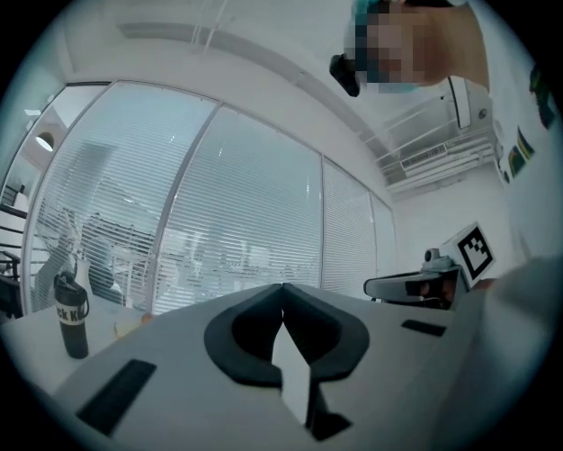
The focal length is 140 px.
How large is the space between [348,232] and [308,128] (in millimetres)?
1262

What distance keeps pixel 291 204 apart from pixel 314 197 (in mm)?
268

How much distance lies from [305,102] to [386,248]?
2541 mm

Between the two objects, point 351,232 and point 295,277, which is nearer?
point 295,277

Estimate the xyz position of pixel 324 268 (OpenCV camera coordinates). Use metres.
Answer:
(0.350, 0.357, 1.060)

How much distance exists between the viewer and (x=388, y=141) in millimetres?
1913

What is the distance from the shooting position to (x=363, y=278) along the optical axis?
136.1 cm

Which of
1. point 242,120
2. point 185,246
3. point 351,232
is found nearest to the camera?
point 185,246

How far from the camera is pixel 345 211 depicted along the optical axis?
1.37 metres

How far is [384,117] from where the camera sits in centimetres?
152.4

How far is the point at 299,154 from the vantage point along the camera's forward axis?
46.70 inches

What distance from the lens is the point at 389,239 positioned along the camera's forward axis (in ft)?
6.62

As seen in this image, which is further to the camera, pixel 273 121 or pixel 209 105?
pixel 273 121

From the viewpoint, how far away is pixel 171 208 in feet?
1.99

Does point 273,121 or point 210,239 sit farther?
point 273,121

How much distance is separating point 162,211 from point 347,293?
158.3 centimetres

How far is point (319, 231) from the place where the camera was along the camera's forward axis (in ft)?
3.66

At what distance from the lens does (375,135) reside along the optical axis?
6.230 feet

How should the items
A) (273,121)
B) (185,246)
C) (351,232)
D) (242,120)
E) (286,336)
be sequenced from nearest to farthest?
(185,246), (286,336), (242,120), (273,121), (351,232)

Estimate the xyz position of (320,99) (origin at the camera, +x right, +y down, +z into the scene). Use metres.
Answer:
(0.615, -1.985, 1.609)

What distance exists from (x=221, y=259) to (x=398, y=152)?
11.427ft

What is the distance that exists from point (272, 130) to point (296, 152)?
0.31 m

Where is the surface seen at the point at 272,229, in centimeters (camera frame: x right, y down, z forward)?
(-5.8, 2.4, 90.4)
